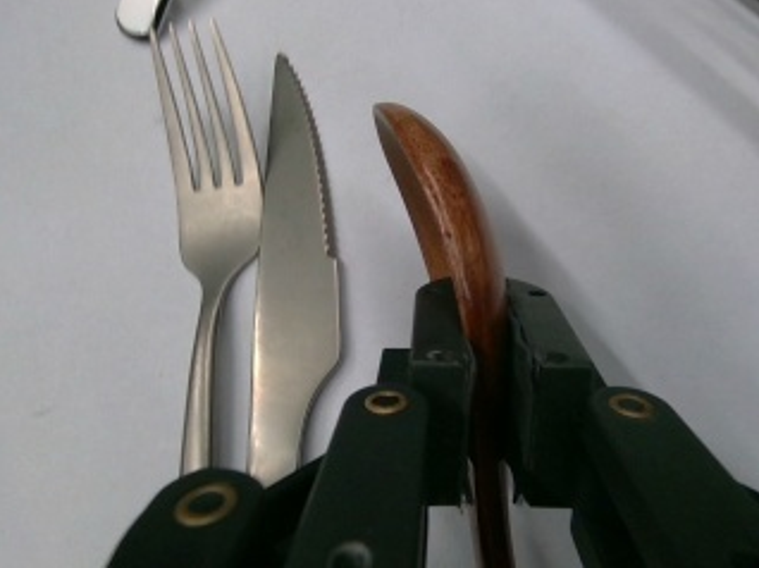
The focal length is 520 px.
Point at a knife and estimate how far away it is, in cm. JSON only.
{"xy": [294, 359], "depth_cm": 12.0}
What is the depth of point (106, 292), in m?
0.133
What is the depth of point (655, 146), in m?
0.131
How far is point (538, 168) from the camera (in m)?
0.132
